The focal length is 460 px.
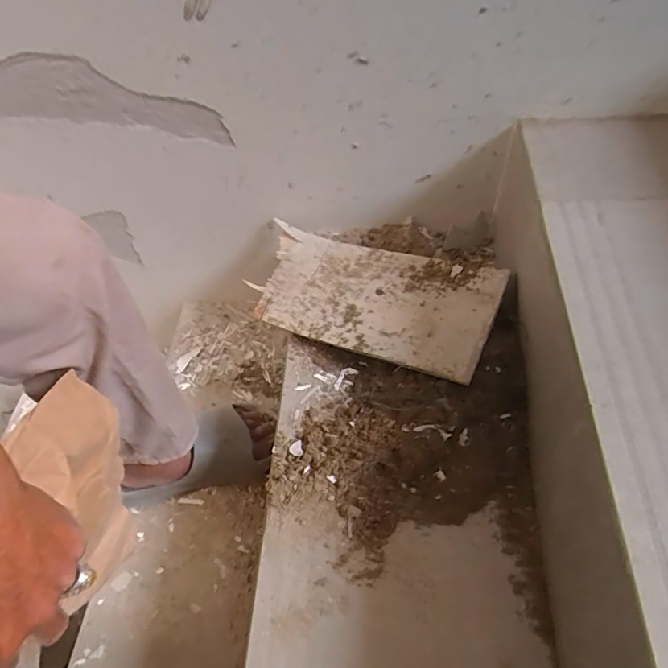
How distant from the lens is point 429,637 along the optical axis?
0.415m

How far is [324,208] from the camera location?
653 millimetres

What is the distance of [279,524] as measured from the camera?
18.92 inches

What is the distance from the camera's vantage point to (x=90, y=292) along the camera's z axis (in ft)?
1.115

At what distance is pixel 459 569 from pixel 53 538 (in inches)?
13.96

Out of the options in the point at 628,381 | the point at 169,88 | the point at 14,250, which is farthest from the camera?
the point at 169,88

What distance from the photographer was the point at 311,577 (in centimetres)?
45.4

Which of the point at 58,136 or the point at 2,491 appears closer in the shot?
the point at 2,491

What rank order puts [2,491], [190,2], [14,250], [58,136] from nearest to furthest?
[2,491]
[14,250]
[190,2]
[58,136]

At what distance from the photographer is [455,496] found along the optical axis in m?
0.473

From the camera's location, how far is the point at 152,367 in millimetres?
448

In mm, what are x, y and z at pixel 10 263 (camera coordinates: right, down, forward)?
(-202, -44, 285)

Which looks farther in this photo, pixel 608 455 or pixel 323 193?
pixel 323 193

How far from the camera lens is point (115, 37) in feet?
1.530

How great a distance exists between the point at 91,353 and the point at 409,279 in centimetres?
35.9

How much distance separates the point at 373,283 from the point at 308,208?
0.159 m

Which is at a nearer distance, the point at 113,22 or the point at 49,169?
the point at 113,22

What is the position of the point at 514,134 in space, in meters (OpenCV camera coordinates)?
(0.204, -0.225, 0.514)

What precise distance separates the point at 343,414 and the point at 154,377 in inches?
8.37

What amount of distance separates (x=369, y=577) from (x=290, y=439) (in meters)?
0.165

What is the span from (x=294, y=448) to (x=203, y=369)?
335 millimetres

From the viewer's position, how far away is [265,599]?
44.9cm

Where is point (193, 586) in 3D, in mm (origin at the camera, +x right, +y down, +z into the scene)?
(-192, 344, 622)
